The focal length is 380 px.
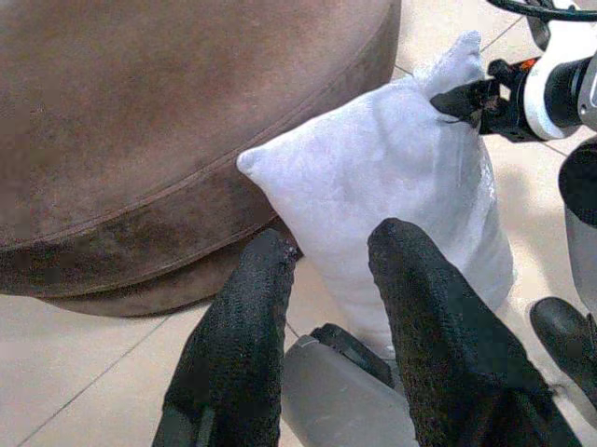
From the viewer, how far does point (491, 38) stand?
839mm

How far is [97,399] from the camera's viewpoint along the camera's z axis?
64.1cm

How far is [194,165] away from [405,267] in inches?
12.40

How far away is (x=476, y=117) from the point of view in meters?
0.354

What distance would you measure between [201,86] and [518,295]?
537mm

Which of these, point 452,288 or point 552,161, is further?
point 552,161

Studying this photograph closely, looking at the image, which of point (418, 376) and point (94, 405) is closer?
point (418, 376)

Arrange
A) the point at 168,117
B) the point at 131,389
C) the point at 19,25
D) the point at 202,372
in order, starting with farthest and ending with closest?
the point at 131,389
the point at 19,25
the point at 168,117
the point at 202,372

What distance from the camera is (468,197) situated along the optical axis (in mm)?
399

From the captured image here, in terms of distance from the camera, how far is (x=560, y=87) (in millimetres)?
274

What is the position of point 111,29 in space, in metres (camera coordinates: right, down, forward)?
(-0.193, -0.199, 0.388)

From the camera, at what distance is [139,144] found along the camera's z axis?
0.346 m

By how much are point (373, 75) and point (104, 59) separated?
0.955 feet

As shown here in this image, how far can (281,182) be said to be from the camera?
1.215ft

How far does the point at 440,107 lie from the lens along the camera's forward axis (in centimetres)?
36.0

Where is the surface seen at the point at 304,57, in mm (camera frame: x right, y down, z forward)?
(5, -164, 376)

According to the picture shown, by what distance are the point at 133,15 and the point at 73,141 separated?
15.3 centimetres

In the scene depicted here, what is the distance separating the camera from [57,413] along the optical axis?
0.646m

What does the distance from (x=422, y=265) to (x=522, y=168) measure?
2.336ft

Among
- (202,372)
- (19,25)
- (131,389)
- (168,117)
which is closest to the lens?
(202,372)

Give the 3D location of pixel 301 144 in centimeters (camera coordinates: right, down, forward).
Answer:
(0.2, -7.3, 35.8)

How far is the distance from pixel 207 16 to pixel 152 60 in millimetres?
74

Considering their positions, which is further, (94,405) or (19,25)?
(94,405)
